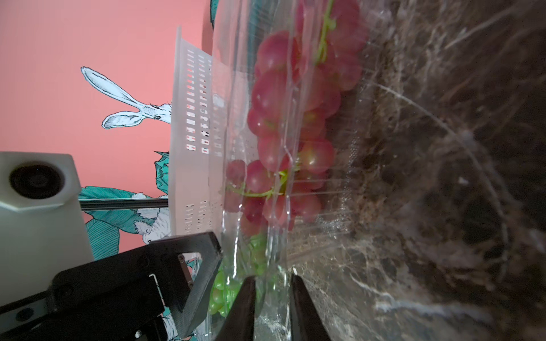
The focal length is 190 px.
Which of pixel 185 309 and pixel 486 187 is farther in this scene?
pixel 185 309

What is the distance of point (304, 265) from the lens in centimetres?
16.5

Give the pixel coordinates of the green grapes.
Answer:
(220,290)

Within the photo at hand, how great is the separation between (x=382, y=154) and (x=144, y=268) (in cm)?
16.6

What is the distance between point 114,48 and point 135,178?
0.48m

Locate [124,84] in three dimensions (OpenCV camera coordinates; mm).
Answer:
(-298, -173, 390)

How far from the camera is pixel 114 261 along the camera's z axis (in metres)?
0.12

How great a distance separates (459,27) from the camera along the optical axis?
0.07m

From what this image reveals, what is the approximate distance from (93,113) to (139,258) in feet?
1.56

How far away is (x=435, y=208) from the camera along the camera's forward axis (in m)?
0.08

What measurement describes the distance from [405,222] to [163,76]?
0.46m

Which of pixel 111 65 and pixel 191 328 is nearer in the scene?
pixel 191 328

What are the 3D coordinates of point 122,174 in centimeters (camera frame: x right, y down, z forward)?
(-51.1, -0.4, 66.0)

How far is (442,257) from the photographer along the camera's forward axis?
77 mm

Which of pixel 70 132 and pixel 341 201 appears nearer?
pixel 341 201

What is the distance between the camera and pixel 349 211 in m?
0.12

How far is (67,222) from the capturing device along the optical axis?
121 mm

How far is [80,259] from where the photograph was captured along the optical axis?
0.409 feet
